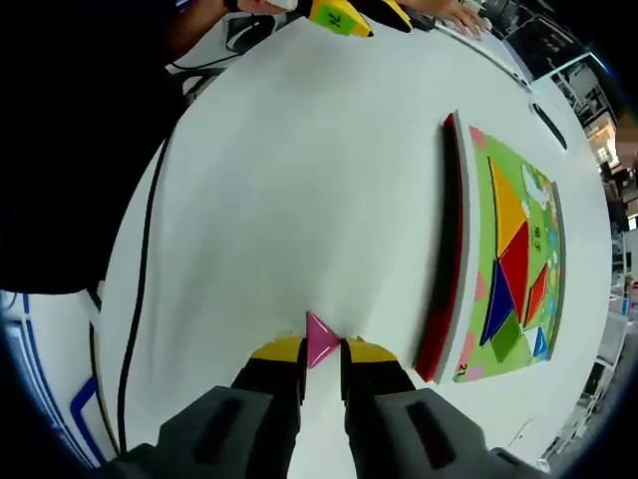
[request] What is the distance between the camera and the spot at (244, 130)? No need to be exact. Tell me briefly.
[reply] I'd say 0.15 m.
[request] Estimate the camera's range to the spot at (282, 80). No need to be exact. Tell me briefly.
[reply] Estimated at 0.16 m.
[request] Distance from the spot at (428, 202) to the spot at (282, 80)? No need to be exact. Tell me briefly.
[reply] About 0.18 m.
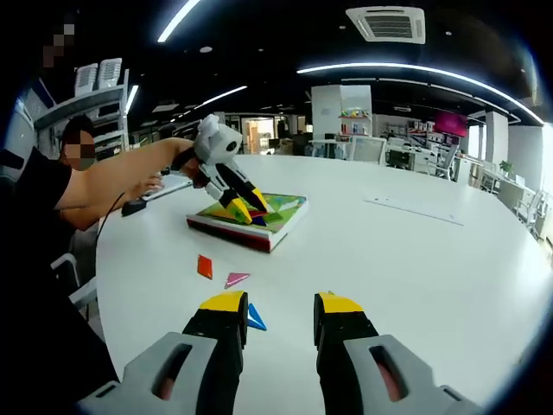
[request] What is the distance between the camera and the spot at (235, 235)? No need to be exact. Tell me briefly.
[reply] I'd say 0.32 m.
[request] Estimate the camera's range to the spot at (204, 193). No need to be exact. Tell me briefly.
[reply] Estimated at 0.59 m.
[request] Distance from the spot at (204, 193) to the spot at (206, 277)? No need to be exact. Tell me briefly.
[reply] About 0.42 m.
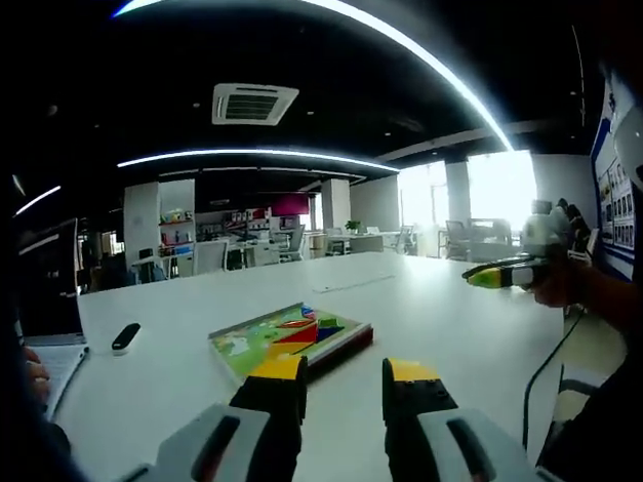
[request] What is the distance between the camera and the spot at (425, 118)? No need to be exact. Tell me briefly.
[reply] I'd say 2.76 m.
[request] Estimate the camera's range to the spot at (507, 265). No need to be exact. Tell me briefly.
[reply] Estimated at 0.25 m.
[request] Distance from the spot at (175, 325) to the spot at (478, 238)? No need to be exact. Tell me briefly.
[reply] About 2.33 m.
